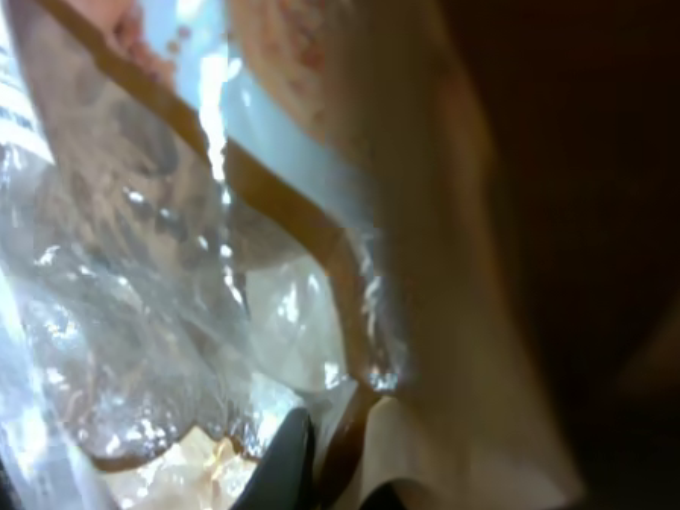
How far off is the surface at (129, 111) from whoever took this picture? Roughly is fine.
The depth is 17 centimeters.
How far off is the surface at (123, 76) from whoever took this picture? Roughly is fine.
The depth is 17 centimeters.
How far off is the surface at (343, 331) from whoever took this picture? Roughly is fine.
The depth is 14 centimeters.
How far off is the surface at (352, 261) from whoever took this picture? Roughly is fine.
The depth is 14 centimeters.
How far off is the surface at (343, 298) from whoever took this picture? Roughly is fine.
The depth is 14 centimeters.
